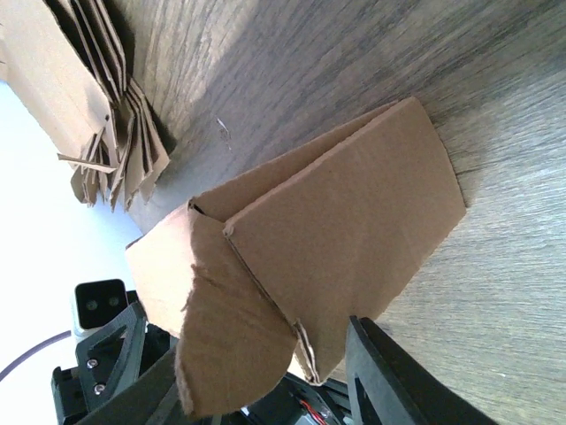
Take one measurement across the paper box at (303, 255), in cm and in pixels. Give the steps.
True size ≈ 5.5 cm
Endpoints: (260, 166), (344, 339)
Size in pixels = √((344 - 260)² + (339 - 166)²) = 192 px
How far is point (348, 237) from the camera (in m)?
0.102
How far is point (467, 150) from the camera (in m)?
0.123
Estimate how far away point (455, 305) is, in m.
0.172
